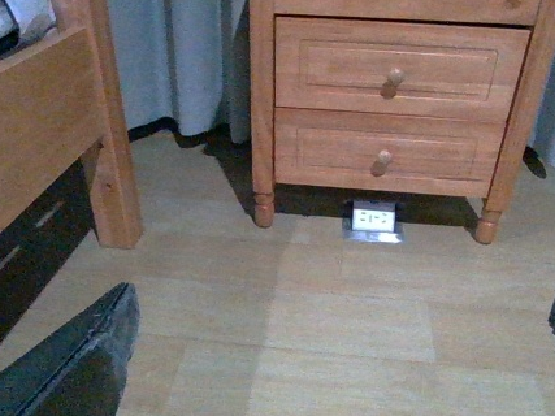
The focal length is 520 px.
[request] If I'm looking through this camera, how far away is the white socket plate at <373, 219> (centimetres)?
[reply] 100.5
[request] Estimate the distance from the camera to the surface at <421, 272>. Answer in centimetres.
[reply] 89.6
[request] farther from camera: the surface at <190, 254> or the surface at <55, 355>?
[reply] surface at <190, 254>
[request] Along the viewing direction, how far away is the surface at <256, 242> (centimetres)?
[reply] 97.0
[request] distance the surface at <55, 355> and the white socket plate at <373, 219>
Answer in centimetres.
[reply] 95.2
[request] Taking depth into account, what's the distance between the surface at <190, 254> and the surface at <358, 338> (centimetres)?
[reply] 34.5
